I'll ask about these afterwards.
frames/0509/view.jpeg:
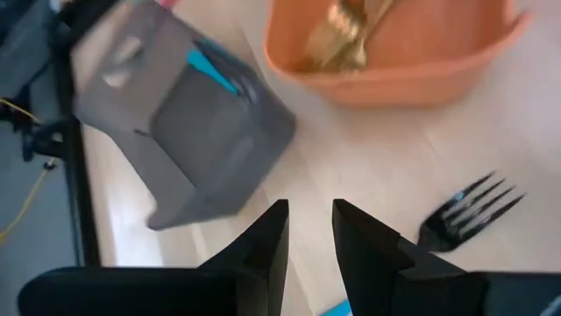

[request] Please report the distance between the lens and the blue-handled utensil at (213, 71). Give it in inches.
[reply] The blue-handled utensil at (213, 71) lies at roughly 12.3 inches from the camera.
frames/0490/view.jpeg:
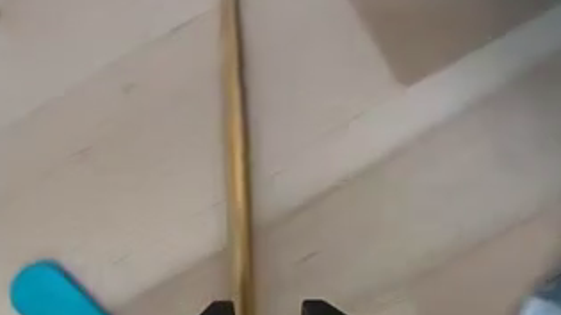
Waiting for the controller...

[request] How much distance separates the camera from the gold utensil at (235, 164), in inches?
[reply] The depth of the gold utensil at (235, 164) is 6.3 inches.
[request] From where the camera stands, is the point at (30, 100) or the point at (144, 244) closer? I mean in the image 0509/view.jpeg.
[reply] Comparing how far the point at (30, 100) and the point at (144, 244) are from the camera, the nearer is the point at (144, 244).
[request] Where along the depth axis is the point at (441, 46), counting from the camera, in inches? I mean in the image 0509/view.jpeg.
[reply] Looking through the camera, the point at (441, 46) is about 8.4 inches away.
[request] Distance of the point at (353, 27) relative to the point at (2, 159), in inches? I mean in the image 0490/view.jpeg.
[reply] A straight line from the point at (2, 159) to the point at (353, 27) would be 4.2 inches long.
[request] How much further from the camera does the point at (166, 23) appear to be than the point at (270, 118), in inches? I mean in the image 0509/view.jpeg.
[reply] The front-to-back separation from the point at (270, 118) back to the point at (166, 23) is 3.2 inches.
